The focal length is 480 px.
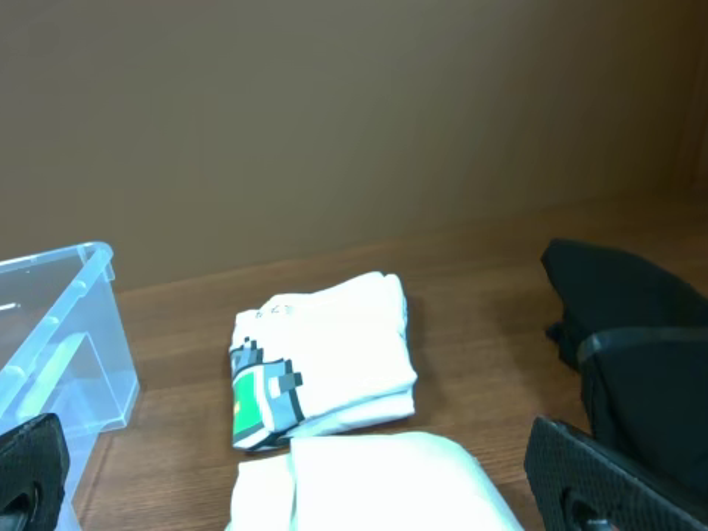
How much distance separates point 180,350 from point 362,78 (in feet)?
1.16

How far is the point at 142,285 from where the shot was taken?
0.61 meters

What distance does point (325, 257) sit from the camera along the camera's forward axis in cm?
61.4

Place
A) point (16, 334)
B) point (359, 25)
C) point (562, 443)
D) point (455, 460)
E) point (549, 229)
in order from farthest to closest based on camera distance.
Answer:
point (549, 229), point (359, 25), point (16, 334), point (455, 460), point (562, 443)

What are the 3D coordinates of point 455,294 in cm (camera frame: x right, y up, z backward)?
(10.0, -2.9, -49.4)

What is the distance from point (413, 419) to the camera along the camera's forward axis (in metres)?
0.35

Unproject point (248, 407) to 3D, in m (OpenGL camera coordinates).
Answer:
(-0.078, -0.105, -0.347)

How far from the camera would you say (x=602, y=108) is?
0.60 metres

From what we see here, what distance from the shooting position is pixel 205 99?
1.694 ft

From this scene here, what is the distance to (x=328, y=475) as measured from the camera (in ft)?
0.74

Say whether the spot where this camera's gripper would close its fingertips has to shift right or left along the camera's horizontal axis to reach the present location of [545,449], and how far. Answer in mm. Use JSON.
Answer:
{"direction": "right", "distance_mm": 45}

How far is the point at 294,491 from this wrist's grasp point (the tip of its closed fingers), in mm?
154

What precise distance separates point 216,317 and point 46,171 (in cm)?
26.6

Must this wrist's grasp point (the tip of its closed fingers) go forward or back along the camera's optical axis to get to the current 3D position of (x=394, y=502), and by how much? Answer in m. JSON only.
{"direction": "forward", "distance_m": 0.117}

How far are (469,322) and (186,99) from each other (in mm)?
379

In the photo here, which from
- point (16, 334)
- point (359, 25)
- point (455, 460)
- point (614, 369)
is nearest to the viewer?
point (455, 460)

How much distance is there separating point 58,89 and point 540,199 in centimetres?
59.2

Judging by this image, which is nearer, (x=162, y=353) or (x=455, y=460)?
(x=455, y=460)

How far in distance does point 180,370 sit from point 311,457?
24.4 centimetres

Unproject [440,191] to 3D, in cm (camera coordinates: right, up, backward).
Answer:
(10.7, 9.4, -61.8)

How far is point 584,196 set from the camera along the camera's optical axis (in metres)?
0.65

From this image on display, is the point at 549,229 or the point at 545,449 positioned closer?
the point at 545,449

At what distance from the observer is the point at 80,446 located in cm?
33.2

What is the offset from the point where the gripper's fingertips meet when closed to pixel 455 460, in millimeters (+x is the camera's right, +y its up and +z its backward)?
(58, -60, -142)

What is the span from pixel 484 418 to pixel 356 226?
1.094 ft

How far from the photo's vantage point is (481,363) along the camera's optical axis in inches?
15.49
